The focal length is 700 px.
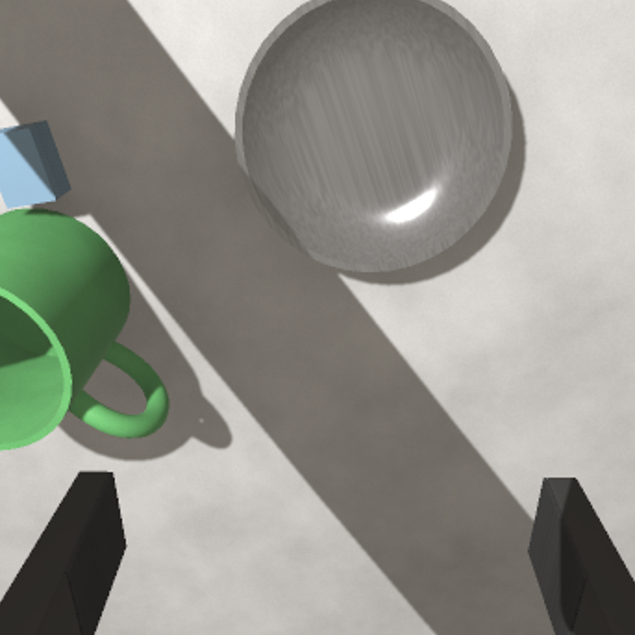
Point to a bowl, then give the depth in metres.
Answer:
[373,126], 0.292 metres

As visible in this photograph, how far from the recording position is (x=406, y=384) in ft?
1.14

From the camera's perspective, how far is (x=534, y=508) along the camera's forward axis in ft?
1.23

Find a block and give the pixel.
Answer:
[24, 163]

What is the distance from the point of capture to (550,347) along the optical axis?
33.3cm

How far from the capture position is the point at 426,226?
0.30 m

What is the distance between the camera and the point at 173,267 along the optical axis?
0.33m

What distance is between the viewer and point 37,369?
1.090 feet

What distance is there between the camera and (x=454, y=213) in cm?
29.4

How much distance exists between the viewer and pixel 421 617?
414 millimetres
